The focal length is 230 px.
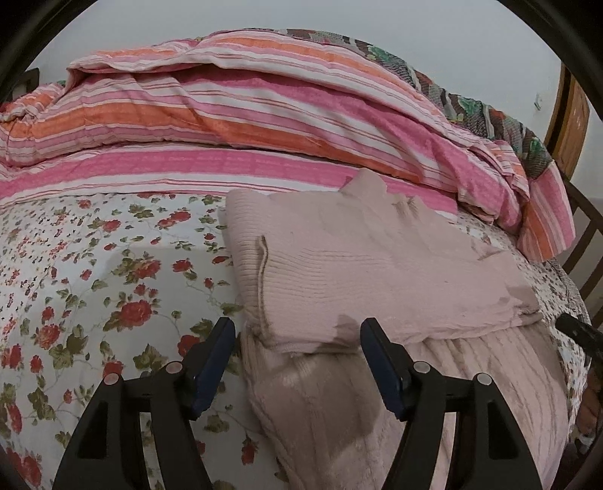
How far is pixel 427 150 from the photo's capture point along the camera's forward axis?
0.31 meters

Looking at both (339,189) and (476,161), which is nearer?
(339,189)

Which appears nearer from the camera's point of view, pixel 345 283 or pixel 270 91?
pixel 345 283

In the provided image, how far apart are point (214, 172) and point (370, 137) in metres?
0.23

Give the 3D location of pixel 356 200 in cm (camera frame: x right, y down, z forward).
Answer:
(6.9, -7.3, 26.2)

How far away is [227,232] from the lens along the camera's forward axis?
0.20 m

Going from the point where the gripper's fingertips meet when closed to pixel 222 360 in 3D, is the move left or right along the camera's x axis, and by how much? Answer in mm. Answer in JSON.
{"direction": "left", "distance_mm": 32}

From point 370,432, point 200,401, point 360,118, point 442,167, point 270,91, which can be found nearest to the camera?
point 200,401

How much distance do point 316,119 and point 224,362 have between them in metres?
0.30

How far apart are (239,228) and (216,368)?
0.10 meters

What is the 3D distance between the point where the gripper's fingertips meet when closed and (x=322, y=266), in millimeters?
39

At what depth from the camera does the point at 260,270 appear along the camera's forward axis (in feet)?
0.43

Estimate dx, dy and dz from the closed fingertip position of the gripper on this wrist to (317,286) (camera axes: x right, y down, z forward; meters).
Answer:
(0.011, -0.020, 0.004)

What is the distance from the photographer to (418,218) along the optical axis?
28.2 cm

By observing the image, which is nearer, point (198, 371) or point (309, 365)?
point (198, 371)

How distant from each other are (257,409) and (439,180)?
1.457 feet

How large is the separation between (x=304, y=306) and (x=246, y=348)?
0.129ft

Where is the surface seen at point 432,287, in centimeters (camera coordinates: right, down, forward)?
(10.9, 2.1, 16.5)

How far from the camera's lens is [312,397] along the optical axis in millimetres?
96

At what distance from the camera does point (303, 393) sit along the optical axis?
0.10m

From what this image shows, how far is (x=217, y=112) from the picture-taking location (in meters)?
0.24

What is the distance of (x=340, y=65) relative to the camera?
0.24 m

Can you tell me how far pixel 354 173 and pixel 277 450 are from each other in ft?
1.13

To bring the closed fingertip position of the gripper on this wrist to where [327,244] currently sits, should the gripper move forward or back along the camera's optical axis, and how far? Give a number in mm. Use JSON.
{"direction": "forward", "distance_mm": 39}

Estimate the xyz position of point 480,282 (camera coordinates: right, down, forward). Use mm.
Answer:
(199, 22, 194)

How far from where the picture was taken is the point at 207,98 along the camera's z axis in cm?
22.9

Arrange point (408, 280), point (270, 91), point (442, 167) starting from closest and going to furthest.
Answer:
point (408, 280), point (270, 91), point (442, 167)
